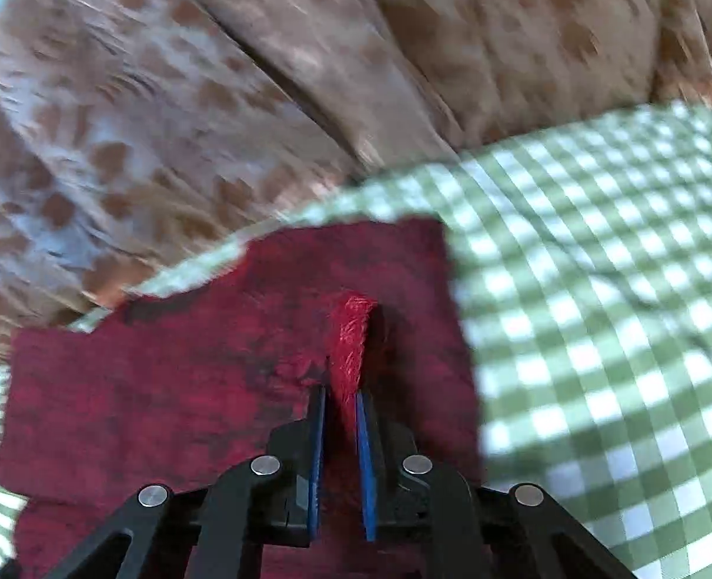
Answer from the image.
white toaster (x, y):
not found
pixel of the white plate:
not found
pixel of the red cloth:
(x=198, y=385)
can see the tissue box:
no
